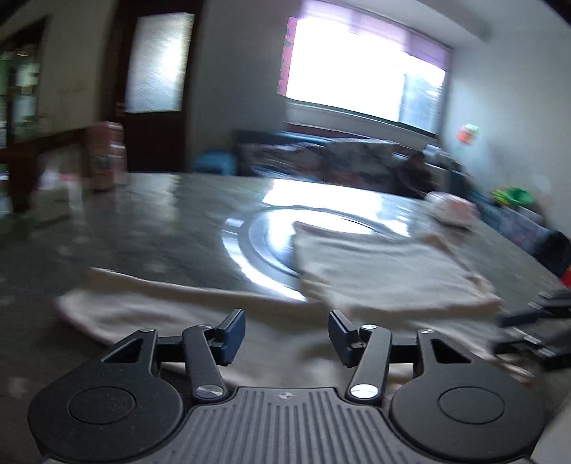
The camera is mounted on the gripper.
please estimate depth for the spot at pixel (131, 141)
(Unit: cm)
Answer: 189.9 cm
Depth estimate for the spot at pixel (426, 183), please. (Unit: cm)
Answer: 186.8 cm
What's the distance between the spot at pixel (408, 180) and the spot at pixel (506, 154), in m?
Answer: 1.236 m
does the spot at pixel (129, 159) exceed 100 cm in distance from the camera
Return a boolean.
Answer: true
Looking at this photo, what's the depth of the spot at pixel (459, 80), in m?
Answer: 2.194 m
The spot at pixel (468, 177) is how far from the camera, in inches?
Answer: 87.4 in
